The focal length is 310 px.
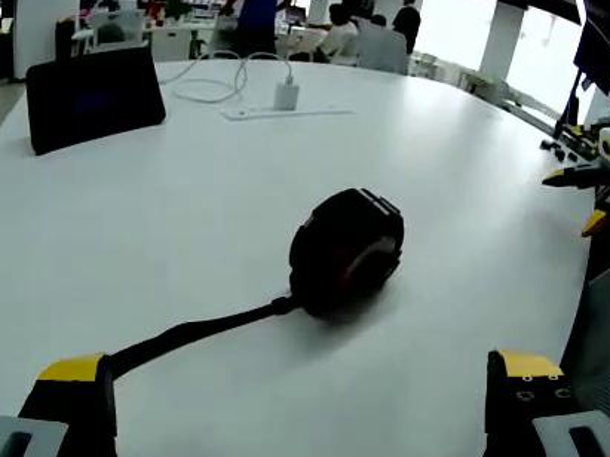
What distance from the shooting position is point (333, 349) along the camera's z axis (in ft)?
0.695

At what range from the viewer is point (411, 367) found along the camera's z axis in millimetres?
207

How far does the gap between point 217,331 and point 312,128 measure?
1.396 ft

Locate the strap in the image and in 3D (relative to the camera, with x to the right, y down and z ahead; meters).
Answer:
[190,333], at (-0.079, 0.073, 0.200)

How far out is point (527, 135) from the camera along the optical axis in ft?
3.497

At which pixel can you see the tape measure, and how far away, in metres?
[348,248], 0.196 metres

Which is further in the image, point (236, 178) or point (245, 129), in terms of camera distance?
point (245, 129)

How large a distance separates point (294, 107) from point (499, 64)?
563.0 centimetres

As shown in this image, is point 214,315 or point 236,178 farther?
point 236,178

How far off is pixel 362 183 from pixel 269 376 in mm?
287

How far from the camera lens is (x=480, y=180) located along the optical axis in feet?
1.666

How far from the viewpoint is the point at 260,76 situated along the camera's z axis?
82.3 cm

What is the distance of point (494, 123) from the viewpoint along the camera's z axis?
1.033m

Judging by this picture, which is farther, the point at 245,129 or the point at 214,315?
the point at 245,129

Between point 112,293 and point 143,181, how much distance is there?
16.1 cm

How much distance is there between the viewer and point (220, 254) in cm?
26.6

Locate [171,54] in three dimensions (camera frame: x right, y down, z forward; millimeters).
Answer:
(-1408, -1772, 2690)

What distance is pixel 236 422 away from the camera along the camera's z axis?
15.9 centimetres

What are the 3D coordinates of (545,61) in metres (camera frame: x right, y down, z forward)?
(4.003, -2.683, 3.525)
